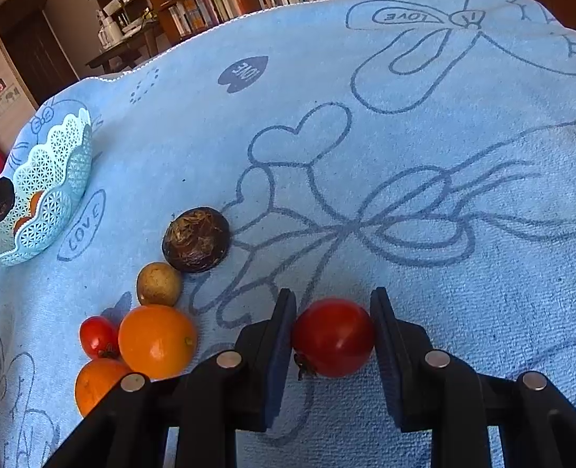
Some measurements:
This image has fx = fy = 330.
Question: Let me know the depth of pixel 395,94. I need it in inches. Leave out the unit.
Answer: 8.3

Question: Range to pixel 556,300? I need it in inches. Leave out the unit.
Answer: 3.9

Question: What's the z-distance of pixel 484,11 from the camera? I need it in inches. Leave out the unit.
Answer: 9.5

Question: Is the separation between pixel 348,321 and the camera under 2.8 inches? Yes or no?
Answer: No.

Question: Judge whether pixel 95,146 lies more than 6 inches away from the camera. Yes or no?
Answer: Yes.

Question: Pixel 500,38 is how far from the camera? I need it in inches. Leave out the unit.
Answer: 8.2

